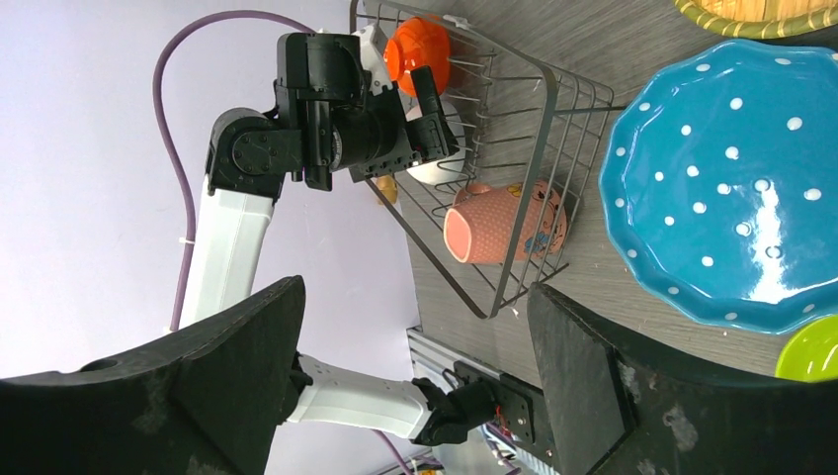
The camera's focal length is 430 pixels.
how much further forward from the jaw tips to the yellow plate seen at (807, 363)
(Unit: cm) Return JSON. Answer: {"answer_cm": 3.1}
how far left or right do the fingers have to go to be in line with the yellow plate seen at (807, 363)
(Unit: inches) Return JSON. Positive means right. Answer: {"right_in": 10.0}
